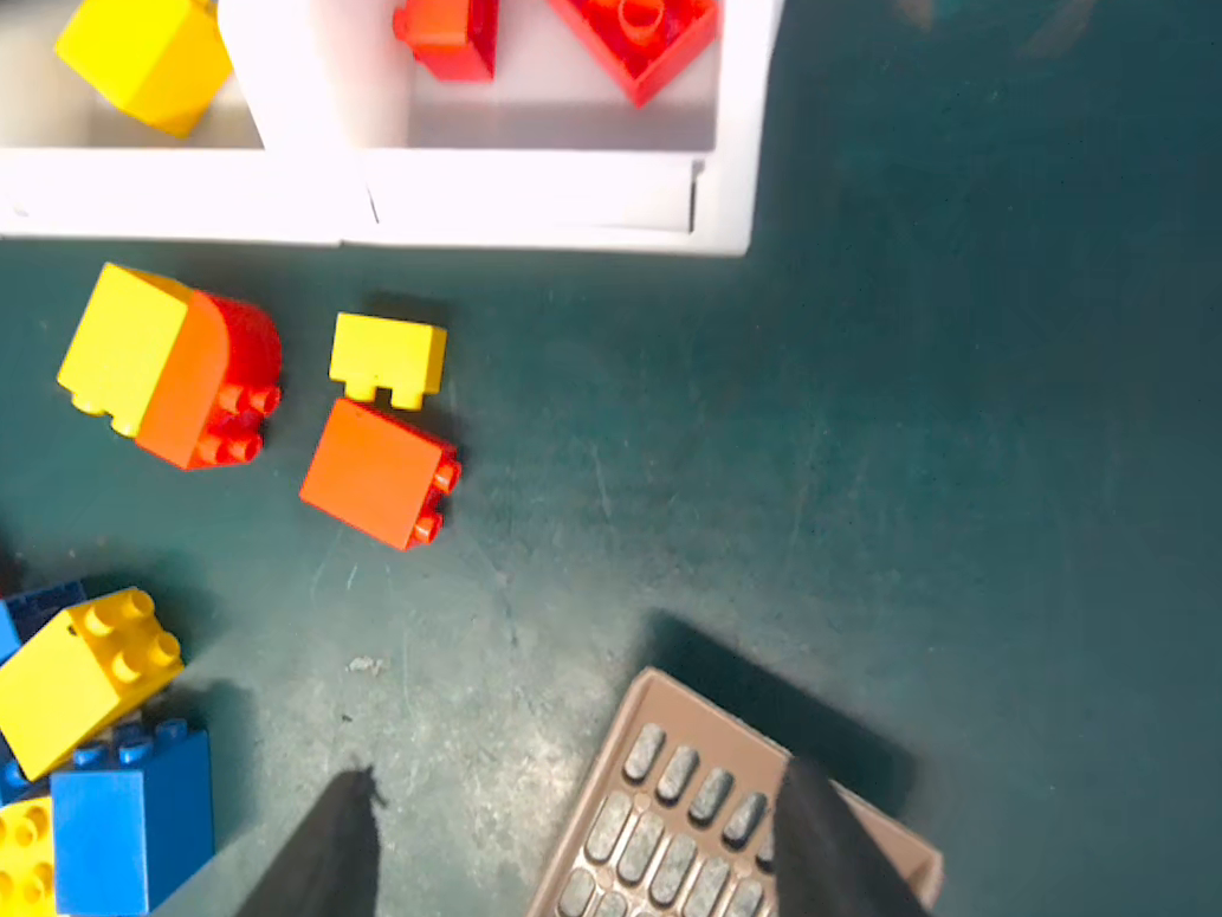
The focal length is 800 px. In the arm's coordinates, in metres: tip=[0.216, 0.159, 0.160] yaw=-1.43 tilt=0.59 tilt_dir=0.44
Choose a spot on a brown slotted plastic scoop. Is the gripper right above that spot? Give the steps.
Brown slotted plastic scoop: pixel (673, 882)
Where the gripper would land: (644, 592)
Offset right in the image ~ 0.008 m
Offset up in the image ~ -0.078 m
Image right, in the arm's axes = (cos(yaw), sin(yaw)) = (cos(-1.43), sin(-1.43)) = (0.140, -0.990)
Image up, in the arm's axes = (-sin(yaw), cos(yaw)) = (0.990, 0.140)
Move = offset right * image right + offset up * image up = 0.008 * (0.140, -0.990) + (-0.078) * (0.990, 0.140) = (-0.076, -0.019) m
Target = tip + move = (0.216, 0.159) + (-0.076, -0.019) = (0.140, 0.140) m
Distance to move = sqrt((-0.076)**2 + (-0.019)**2) = 0.078 m
Lined up (within 0.02 m)? 0.078 >= 0.02, so no
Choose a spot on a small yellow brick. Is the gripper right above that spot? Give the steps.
Small yellow brick: pixel (389, 359)
Where the gripper would land: (644, 592)
Offset right in the image ~ -0.076 m
Offset up in the image ~ 0.066 m
Image right, in the arm's axes = (cos(yaw), sin(yaw)) = (cos(-1.43), sin(-1.43)) = (0.140, -0.990)
Image up, in the arm's axes = (-sin(yaw), cos(yaw)) = (0.990, 0.140)
Move = offset right * image right + offset up * image up = -0.076 * (0.140, -0.990) + 0.066 * (0.990, 0.140) = (0.055, 0.084) m
Target = tip + move = (0.216, 0.159) + (0.055, 0.084) = (0.271, 0.243) m
Distance to move = sqrt(0.055**2 + 0.084**2) = 0.100 m
Lined up (within 0.02 m)? 0.100 >= 0.02, so no
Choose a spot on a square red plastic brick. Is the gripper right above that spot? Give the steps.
Square red plastic brick: pixel (377, 473)
Where the gripper would land: (644, 592)
Offset right in the image ~ -0.080 m
Offset up in the image ~ 0.034 m
Image right, in the arm's axes = (cos(yaw), sin(yaw)) = (cos(-1.43), sin(-1.43)) = (0.140, -0.990)
Image up, in the arm's axes = (-sin(yaw), cos(yaw)) = (0.990, 0.140)
Move = offset right * image right + offset up * image up = -0.080 * (0.140, -0.990) + 0.034 * (0.990, 0.140) = (0.022, 0.084) m
Target = tip + move = (0.216, 0.159) + (0.022, 0.084) = (0.238, 0.243) m
Distance to move = sqrt(0.022**2 + 0.084**2) = 0.087 m
Lined up (within 0.02 m)? 0.087 >= 0.02, so no
